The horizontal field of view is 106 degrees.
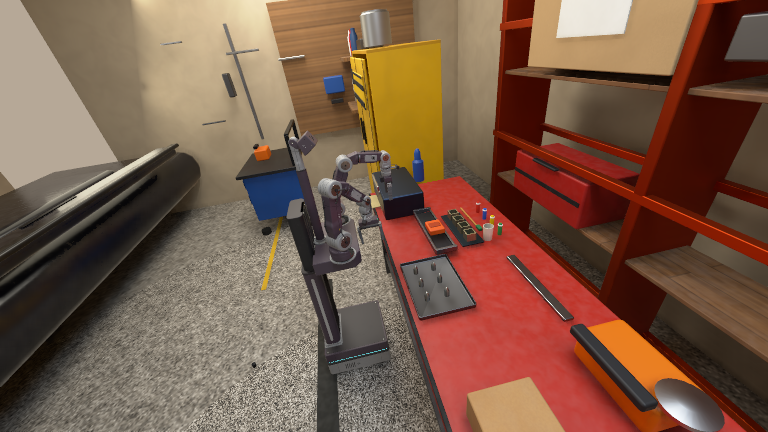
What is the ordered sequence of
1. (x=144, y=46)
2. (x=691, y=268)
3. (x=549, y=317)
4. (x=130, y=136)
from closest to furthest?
1. (x=549, y=317)
2. (x=691, y=268)
3. (x=144, y=46)
4. (x=130, y=136)

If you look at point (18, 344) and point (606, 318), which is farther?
point (18, 344)

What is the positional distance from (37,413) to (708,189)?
4.438 metres

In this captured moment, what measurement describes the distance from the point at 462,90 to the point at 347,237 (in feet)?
13.054

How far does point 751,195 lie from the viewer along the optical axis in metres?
1.318

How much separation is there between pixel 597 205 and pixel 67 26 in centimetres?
587.3

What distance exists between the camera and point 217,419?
1921mm

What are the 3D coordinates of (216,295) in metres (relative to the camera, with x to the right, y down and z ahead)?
(-1.698, 0.806, 2.970)

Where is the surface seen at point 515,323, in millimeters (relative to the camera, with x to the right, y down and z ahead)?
(573, 468, 1276)

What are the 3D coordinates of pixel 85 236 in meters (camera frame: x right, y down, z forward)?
(-2.493, 0.171, 2.447)

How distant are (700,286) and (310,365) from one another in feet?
7.620

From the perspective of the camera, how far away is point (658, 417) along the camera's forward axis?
2.716 ft

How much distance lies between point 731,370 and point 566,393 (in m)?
1.680

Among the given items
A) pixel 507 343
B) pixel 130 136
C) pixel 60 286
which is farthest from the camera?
pixel 130 136

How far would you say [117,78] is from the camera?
3878mm

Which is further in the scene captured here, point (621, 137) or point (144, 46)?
point (144, 46)

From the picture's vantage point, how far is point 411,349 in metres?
2.182

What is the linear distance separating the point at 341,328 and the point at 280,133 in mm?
3491

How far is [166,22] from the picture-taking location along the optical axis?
3.698 metres

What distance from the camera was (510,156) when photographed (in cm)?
269.5

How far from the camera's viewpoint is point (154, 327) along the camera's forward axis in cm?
269.6

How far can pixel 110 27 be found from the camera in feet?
11.889

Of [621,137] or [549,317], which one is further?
[621,137]
